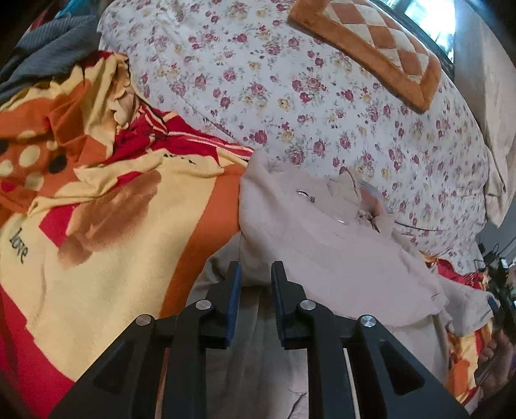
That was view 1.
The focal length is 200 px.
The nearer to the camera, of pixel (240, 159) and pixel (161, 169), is pixel (161, 169).
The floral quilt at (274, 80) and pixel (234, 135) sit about 139 millimetres from each other.
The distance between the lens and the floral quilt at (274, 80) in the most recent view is 319 millimetres.
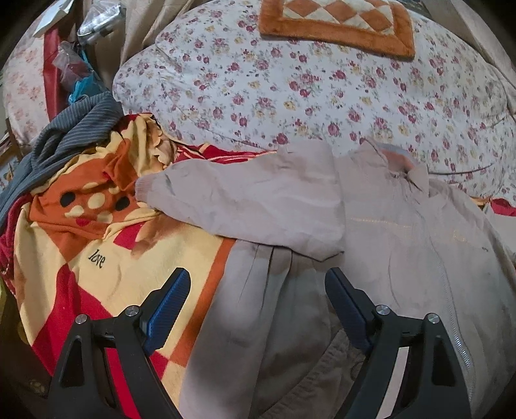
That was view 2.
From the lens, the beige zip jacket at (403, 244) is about 187 millimetres away.
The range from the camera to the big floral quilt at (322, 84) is 352 millimetres.
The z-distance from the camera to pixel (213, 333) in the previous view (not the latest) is 66 millimetres.
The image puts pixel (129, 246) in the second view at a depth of 219 millimetres.
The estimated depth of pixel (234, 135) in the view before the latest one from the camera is 343 millimetres.
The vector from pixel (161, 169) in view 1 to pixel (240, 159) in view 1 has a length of 154 millimetres.
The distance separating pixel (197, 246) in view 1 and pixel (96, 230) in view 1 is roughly 100 millimetres.
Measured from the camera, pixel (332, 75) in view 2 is 342 millimetres away.
